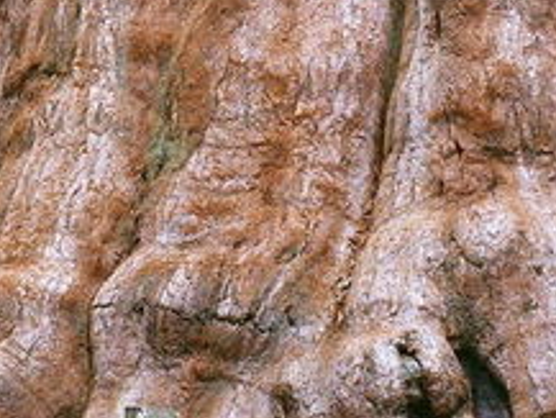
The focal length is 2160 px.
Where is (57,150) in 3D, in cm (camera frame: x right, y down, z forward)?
(-128, -34, 1265)

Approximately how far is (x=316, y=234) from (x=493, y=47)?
57.7 inches

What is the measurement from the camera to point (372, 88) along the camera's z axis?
1242cm

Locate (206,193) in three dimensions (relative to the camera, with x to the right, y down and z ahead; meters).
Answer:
(-0.40, -0.09, 12.07)

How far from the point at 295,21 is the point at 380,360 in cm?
253

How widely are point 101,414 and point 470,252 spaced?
2.10m

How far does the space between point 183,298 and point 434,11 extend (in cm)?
226

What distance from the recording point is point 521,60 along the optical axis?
39.7ft

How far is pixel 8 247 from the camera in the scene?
12292mm

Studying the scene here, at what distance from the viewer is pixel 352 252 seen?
1184 cm

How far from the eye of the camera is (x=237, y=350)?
11453 millimetres

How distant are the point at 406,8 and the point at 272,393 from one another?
2624mm

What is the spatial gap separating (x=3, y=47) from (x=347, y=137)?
307cm

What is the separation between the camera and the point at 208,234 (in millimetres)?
11929

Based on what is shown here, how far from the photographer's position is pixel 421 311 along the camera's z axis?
11153mm

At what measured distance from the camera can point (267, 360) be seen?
11365 millimetres

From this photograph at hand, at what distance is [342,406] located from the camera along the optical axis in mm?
10829

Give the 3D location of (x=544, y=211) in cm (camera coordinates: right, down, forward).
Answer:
(144, 1, 1158)
